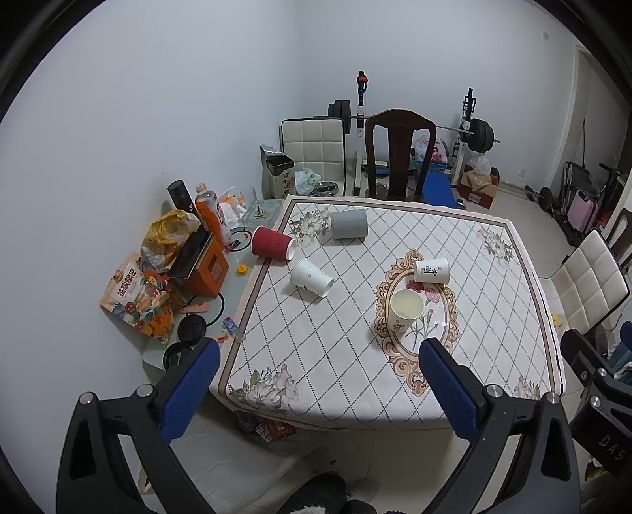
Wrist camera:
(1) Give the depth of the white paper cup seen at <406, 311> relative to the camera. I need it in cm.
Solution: 46.7 cm
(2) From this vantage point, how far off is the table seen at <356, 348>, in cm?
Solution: 50.9 cm
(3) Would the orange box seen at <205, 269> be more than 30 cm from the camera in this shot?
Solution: Yes
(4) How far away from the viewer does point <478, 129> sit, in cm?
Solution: 152.1 cm
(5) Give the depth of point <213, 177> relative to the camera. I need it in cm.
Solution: 82.8 cm
